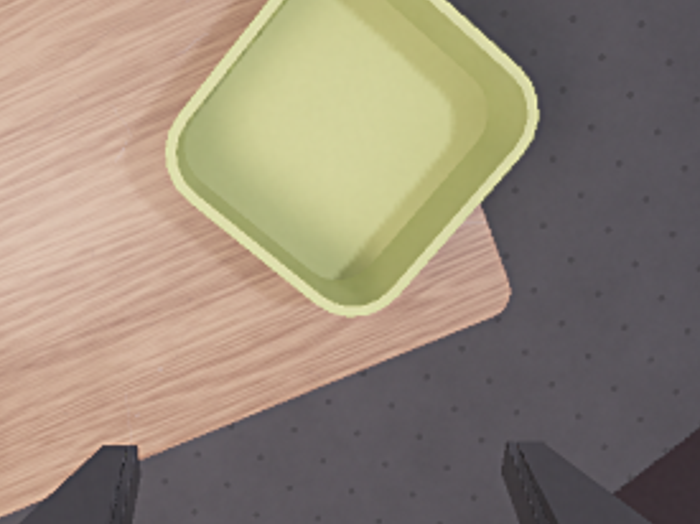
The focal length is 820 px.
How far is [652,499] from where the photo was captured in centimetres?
83.9

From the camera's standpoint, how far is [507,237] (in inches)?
18.47

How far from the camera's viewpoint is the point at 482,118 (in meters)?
0.450

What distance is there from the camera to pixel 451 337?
1.562ft

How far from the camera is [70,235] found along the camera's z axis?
0.434m

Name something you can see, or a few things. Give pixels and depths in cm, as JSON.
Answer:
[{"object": "bin", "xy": [352, 128], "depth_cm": 44.2}]

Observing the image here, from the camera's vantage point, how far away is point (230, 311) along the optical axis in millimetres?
455

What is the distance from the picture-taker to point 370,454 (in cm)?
48.3

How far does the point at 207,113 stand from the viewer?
1.409 ft
